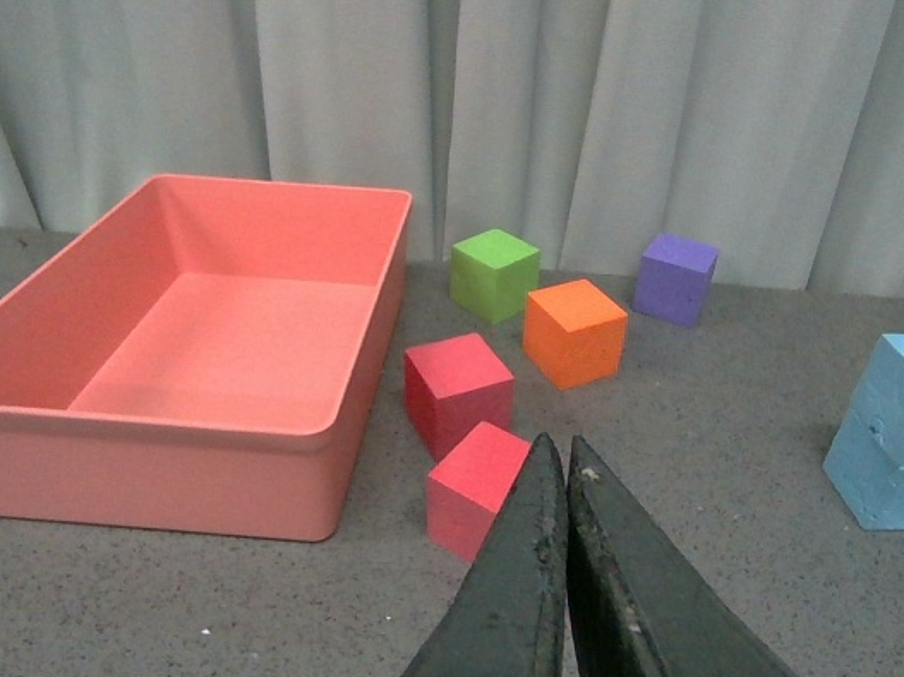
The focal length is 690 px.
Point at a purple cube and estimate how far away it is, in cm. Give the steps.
Location: (678, 266)
Edges: (662, 318), (685, 239)
Apparent size = √((685 − 662)² + (318 − 239)²) = 82 px
Actual size ≈ 7.9 cm
Distance = focal length × actual size / apparent size = 690 × 7.9 / 82 = 66.5 cm
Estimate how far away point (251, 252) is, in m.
0.670
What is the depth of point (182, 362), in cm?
56.5
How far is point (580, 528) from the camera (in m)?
0.082
